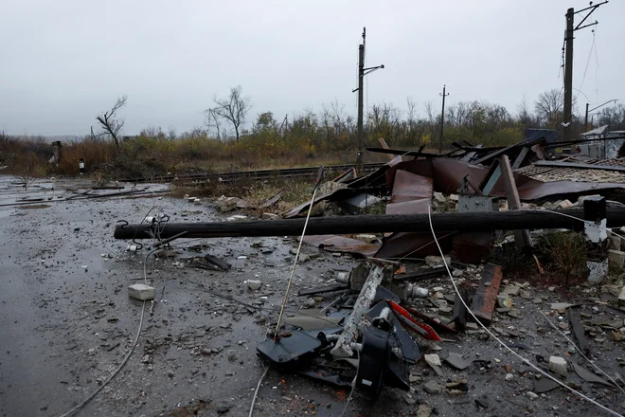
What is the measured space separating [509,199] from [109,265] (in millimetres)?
5465

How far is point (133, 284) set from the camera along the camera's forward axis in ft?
15.6

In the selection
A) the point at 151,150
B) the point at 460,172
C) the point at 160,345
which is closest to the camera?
the point at 160,345

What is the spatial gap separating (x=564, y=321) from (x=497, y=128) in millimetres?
45258

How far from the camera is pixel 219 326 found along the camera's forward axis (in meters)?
3.73

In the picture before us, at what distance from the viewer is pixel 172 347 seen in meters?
3.36

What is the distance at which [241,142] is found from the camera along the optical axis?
34.4 m

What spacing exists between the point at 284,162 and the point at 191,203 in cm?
1587

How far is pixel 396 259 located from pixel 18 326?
4149 millimetres

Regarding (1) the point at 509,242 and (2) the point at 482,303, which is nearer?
(2) the point at 482,303

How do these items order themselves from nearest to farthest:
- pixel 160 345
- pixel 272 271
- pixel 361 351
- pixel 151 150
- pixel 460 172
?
pixel 361 351
pixel 160 345
pixel 272 271
pixel 460 172
pixel 151 150

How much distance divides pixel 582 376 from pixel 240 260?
13.8ft

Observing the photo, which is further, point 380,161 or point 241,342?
point 380,161

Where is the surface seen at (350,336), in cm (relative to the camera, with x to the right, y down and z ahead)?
(27, 90, 289)

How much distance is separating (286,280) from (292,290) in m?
0.40

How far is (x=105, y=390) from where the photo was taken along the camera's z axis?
279cm

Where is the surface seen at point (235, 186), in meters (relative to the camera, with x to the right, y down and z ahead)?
(-2.33, -0.67, 12.44)

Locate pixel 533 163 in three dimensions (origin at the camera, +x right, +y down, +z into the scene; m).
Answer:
(4.48, -0.91, 8.35)

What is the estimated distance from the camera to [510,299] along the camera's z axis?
4004 mm

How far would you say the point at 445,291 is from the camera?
4320 millimetres

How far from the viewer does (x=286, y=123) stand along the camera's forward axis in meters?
39.0

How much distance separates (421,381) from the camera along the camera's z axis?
2.80 meters

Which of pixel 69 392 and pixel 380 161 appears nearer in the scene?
pixel 69 392
